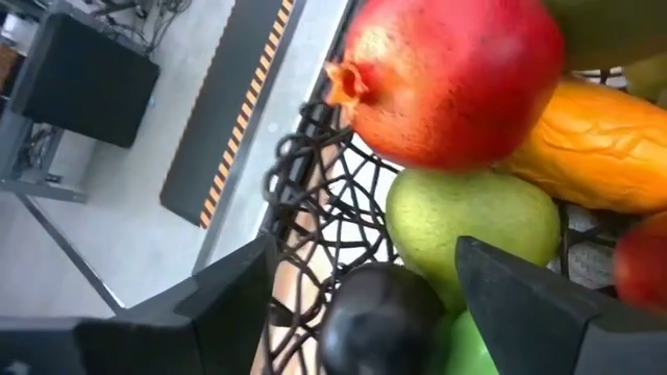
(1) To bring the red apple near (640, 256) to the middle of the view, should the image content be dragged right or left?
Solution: left
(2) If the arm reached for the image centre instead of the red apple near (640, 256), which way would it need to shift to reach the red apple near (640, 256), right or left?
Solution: right
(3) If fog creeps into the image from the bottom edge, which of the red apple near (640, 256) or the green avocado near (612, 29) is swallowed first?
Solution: the red apple
